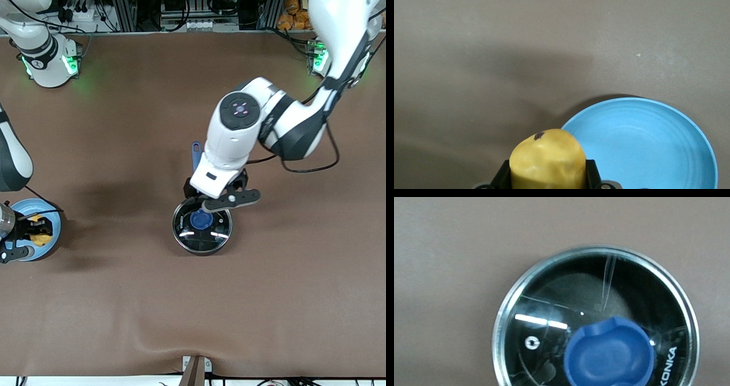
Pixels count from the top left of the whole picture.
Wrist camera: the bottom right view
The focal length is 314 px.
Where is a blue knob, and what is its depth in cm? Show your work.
Pixel: (607, 359)
Edge pixels: (566, 374), (652, 346)
Apparent span = √((652 − 566)² + (374 − 346)²) = 90 px
Real span ≈ 6.0 cm
Depth = focal length × real span / apparent span = 314 × 6.0 / 90 = 20.9 cm
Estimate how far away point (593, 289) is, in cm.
32.6
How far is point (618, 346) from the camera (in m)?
0.212
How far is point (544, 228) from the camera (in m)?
0.329
